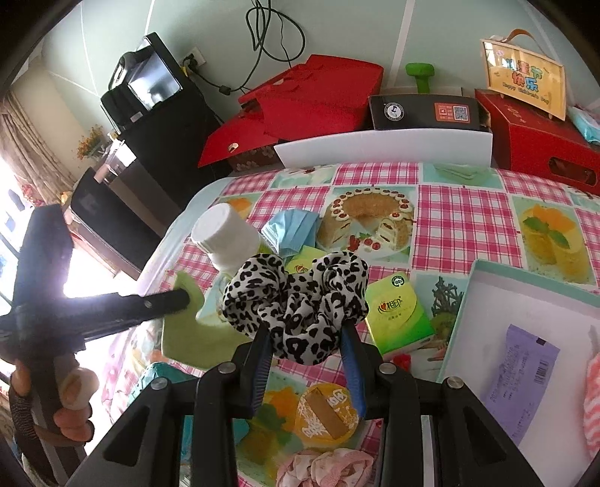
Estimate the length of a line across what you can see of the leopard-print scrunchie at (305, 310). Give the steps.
Real size ≈ 7.9 cm
Opposite edges: (223, 309), (367, 307)
Size in the image = √((367 - 223)² + (309 - 307)²) = 144 px
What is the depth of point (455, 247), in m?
0.194
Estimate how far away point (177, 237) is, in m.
0.420
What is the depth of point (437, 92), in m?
0.391
